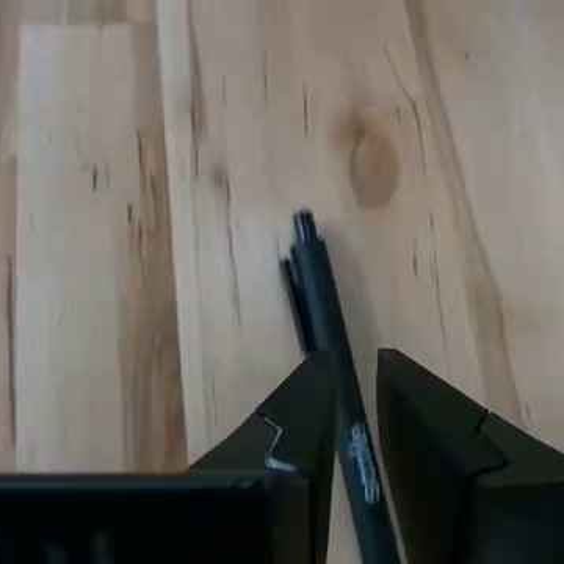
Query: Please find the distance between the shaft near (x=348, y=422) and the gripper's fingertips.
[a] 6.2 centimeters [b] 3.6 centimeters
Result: [b]
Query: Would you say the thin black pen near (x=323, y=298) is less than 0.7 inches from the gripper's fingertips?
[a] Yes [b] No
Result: [b]
